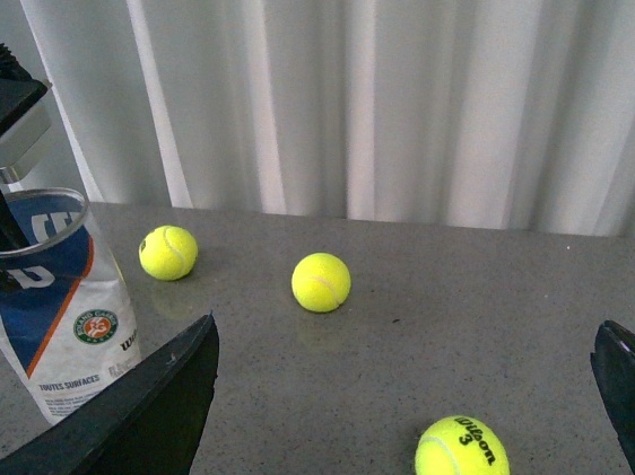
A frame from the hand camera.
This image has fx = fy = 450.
Left or right of the claw is the can? Answer: Left.
How far is the can in front of your fingers, counting only the direction they point? Roughly is fine. Answer: About 139 millimeters.
In the tool frame, what's the up-or-down component of the offset to the can from the tool axis? Roughly is fine. Answer: Down by 133 millimeters.
